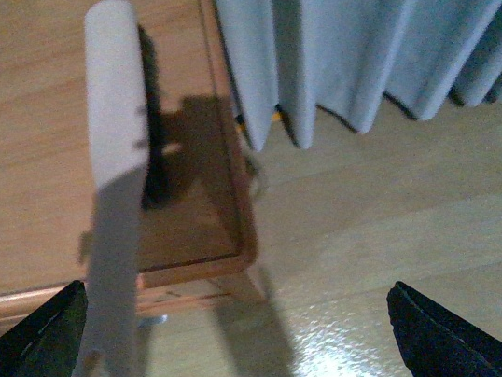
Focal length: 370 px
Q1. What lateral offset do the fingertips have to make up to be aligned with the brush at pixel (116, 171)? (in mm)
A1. left by 57 mm

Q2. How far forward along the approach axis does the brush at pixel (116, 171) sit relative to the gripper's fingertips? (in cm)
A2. 11.2 cm

